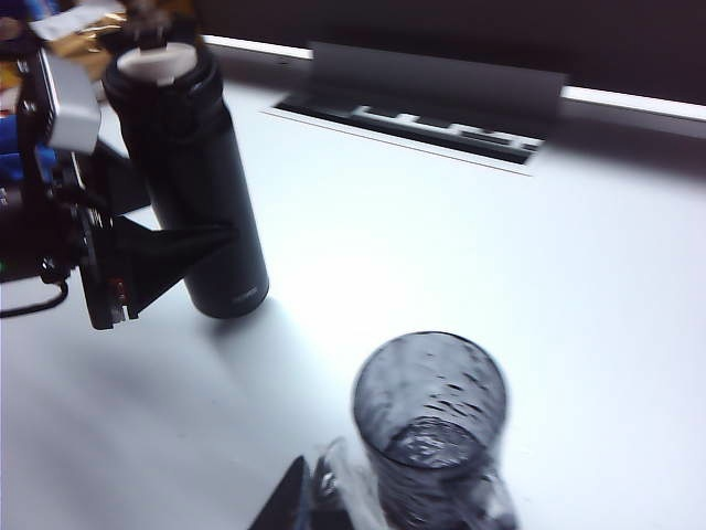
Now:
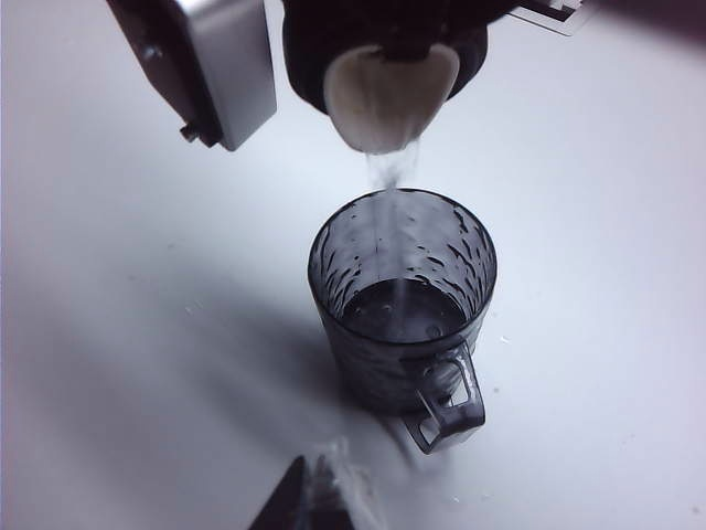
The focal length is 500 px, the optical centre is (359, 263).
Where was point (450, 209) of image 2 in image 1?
[462, 344]
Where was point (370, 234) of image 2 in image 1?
[396, 372]
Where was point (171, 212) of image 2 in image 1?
[213, 366]
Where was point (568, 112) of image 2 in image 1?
[544, 239]
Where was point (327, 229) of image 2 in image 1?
[362, 373]
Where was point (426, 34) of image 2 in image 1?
moved
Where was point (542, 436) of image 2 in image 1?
out of view
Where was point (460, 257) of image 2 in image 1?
[475, 382]
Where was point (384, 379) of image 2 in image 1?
[427, 502]
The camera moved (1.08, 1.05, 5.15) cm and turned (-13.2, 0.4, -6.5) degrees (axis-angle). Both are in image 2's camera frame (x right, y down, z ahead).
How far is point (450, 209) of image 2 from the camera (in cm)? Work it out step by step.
Same point in image 1: (462, 344)
Lens distortion: small
Corrected for the turn = (462, 344) rotated by (13.2, -0.4, 6.5) degrees = (454, 239)
Shift in y = 239 − 209 = 30 px
Pixels from centre = 239 − 263 = -24 px
Depth = (focal length × move down − pixels from centre × move ahead) ÷ shift = (500 × 1.05 − (-24) × 5.15) ÷ 30 = (525 − (-123.6)) ÷ 30 = 648.6 ÷ 30 = 21.6 cm
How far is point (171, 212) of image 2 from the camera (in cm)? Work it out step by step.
Same point in image 1: (213, 366)
Lens distortion: small
Corrected for the turn = (213, 366) rotated by (13.2, -0.4, 6.5) degrees = (208, 233)
Shift in x = 208 − 171 = 37 px
Pixels from centre = 208 − 359 = -151 px
Depth = (focal length × move right − pixels from centre × move ahead) ÷ shift = (500 × 1.08 − (-151) × 5.15) ÷ 37 = (540 − (-777.65)) ÷ 37 = 1317.65 ÷ 37 = 35.6 cm
